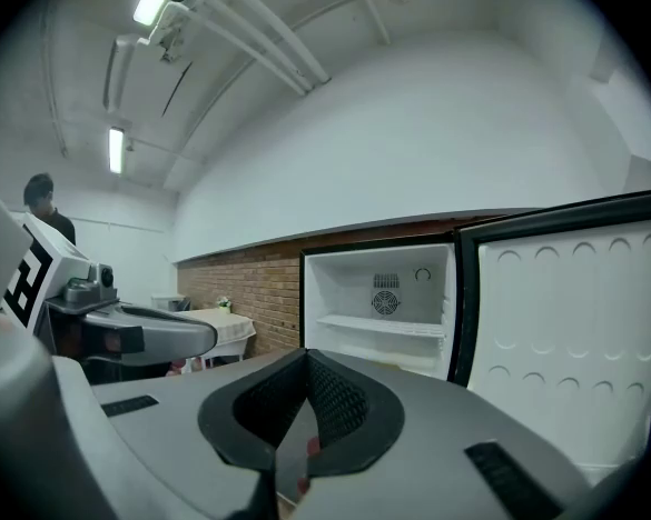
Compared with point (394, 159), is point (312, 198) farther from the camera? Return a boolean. True
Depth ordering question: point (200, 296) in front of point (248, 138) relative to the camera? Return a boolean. False
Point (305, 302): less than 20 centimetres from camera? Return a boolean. False
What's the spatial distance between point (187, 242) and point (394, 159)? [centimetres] 296.0
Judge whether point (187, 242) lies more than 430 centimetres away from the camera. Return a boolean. False
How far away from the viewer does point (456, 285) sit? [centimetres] 28.7
